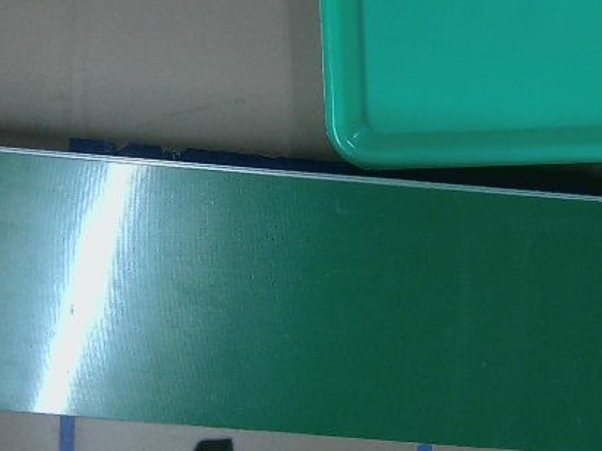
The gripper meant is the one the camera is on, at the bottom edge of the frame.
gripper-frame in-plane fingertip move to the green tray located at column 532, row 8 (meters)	right: 0.08, then up: 0.15
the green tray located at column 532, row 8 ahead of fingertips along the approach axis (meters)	0.28
